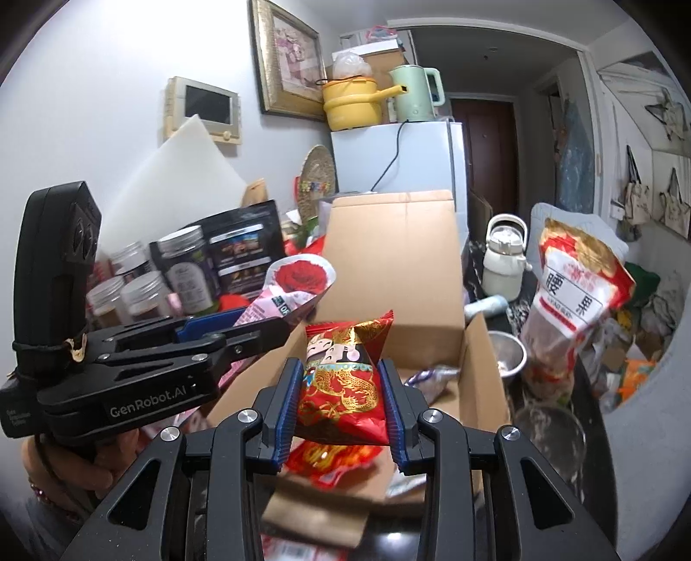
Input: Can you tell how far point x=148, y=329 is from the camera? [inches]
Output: About 5.5in from the camera.
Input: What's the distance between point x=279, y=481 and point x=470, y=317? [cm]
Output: The distance is about 42.8cm.
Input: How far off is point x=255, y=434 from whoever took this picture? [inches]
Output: It's about 2.8in away.
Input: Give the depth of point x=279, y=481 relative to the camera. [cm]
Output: It's roughly 20.1cm from the lens.
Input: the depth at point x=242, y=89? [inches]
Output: Depth: 21.7in.
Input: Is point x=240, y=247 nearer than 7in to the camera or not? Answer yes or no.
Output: No.
